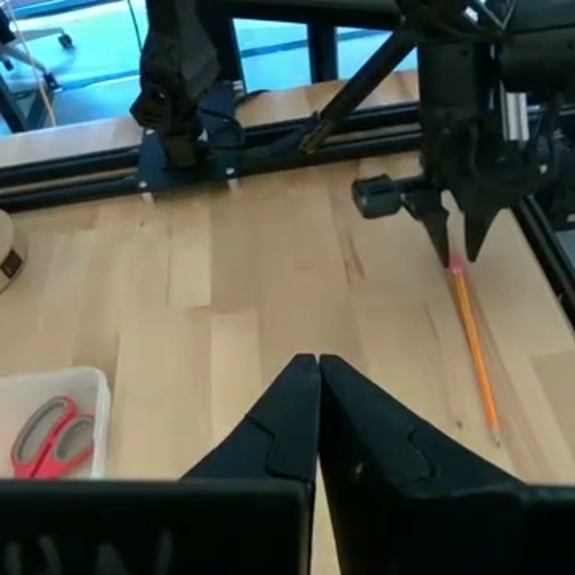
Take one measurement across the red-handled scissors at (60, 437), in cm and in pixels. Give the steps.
Physical size ≈ 6.8 cm
Endpoints: (16, 437), (91, 437)
Size in pixels = 91 - 16 = 75 px
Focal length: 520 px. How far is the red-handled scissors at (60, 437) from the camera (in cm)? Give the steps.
Depth = focal length × physical size / size in pixels = 520 × 6.8 / 75 = 47.1 cm
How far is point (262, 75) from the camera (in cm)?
220.0
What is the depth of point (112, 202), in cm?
65.1
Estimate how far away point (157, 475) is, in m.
0.430
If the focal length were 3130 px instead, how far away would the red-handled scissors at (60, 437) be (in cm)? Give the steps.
Depth = focal length × physical size / size in pixels = 3130 × 6.8 / 75 = 283.8 cm
